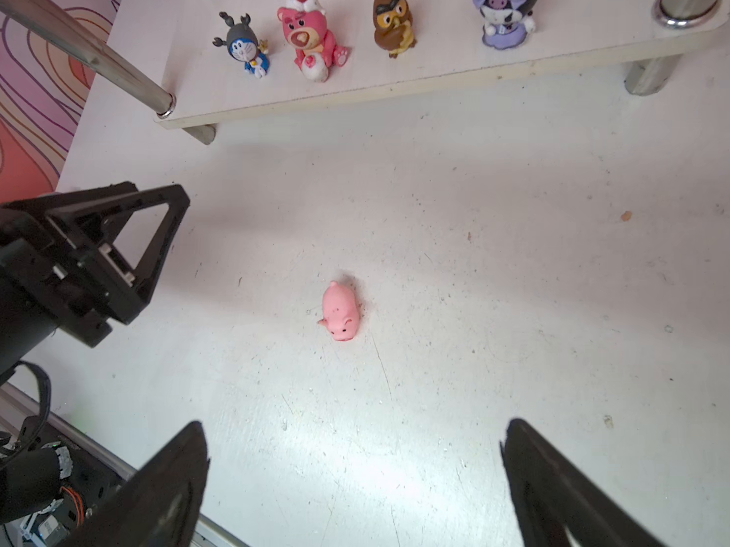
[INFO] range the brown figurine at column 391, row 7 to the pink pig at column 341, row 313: 9 in
